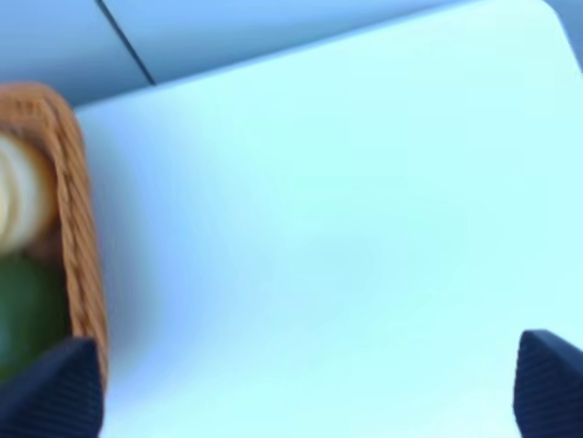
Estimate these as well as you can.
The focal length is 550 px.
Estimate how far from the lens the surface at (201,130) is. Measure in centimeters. 36.2 centimeters
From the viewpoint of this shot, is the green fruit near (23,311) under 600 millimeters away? yep
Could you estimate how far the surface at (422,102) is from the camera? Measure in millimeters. 358 millimeters
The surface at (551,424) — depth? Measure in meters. 0.104 meters
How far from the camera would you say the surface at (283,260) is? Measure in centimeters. 34.0 centimeters
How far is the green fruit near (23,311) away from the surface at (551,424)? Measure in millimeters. 255 millimeters
